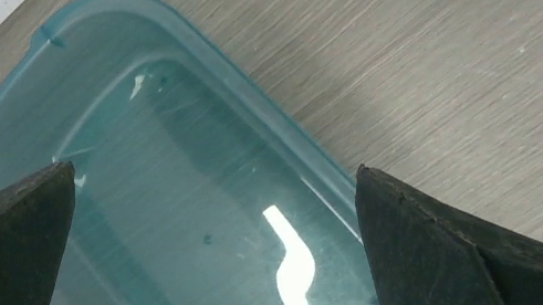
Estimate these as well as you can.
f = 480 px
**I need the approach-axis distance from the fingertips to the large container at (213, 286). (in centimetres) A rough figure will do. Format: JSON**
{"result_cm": 6}

